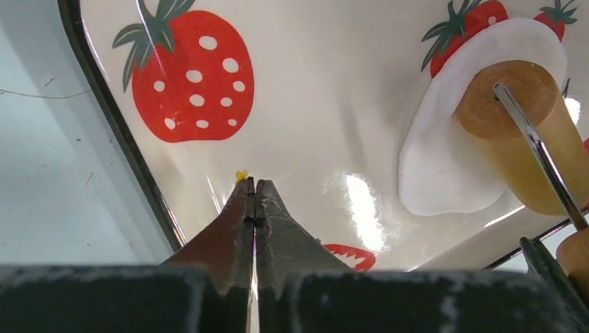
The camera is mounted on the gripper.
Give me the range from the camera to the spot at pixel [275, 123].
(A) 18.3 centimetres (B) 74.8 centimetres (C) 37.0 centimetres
(A)
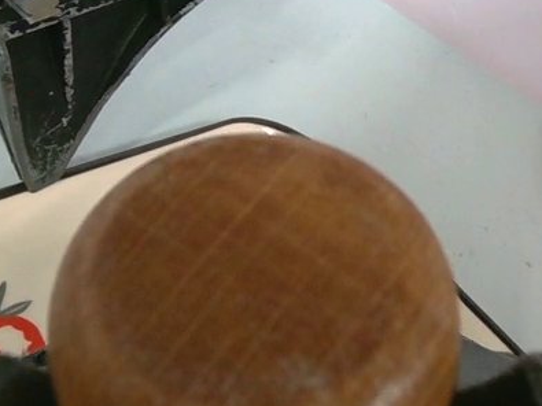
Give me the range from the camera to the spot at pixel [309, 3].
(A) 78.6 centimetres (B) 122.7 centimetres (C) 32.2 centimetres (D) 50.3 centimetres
(D)
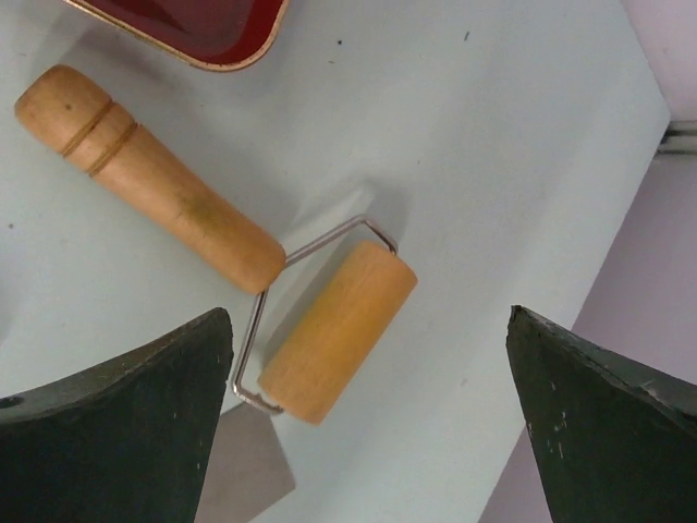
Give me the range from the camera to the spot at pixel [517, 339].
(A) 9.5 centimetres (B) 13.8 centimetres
(B)
